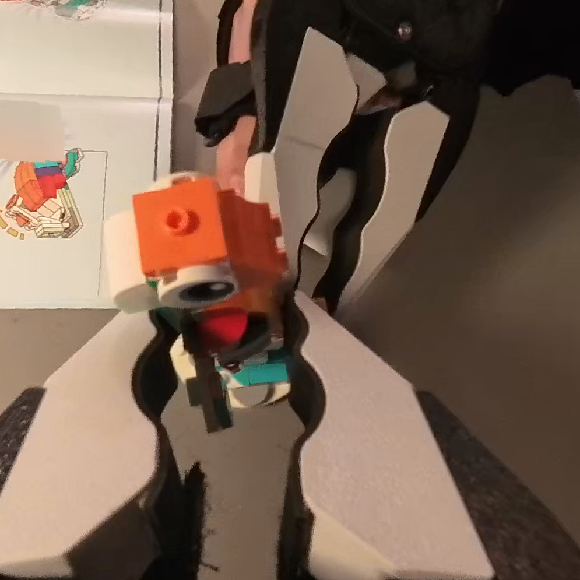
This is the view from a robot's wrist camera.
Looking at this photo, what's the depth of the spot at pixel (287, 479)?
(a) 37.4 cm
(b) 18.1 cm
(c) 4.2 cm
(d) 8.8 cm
b
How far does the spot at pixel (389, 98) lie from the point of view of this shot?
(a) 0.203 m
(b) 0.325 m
a
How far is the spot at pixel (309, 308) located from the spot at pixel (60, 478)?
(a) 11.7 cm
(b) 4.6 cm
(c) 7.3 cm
c
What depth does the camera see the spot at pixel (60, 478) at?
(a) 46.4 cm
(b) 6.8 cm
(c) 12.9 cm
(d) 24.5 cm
b
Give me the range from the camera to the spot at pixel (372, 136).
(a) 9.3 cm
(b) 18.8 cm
b
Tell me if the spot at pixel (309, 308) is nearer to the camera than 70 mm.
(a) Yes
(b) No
b
